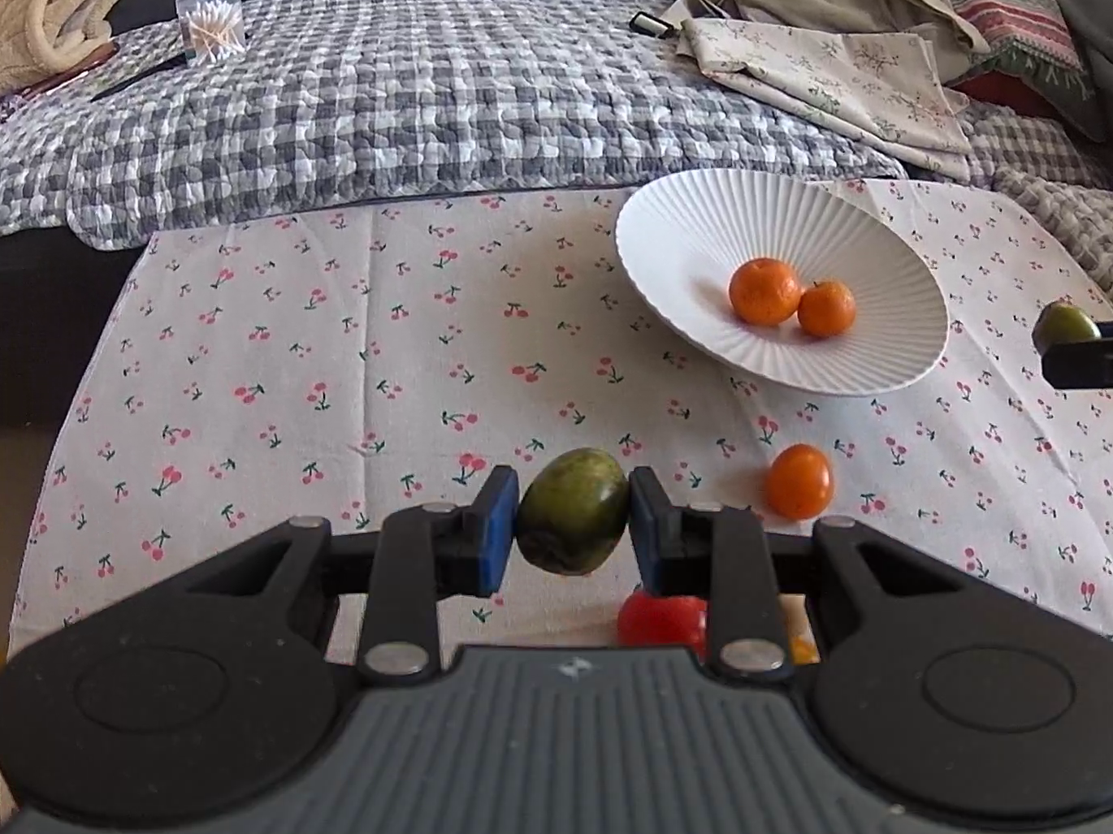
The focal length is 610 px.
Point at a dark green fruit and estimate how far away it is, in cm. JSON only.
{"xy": [570, 523], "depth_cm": 13.5}
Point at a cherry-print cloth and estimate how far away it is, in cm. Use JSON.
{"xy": [348, 365], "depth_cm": 31.2}
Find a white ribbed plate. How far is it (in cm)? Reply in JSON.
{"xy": [692, 226], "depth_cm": 39.2}
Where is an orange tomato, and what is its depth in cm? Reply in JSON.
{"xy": [800, 479], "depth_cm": 25.7}
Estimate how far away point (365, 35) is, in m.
0.531
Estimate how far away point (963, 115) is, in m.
0.582
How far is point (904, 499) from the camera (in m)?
0.273
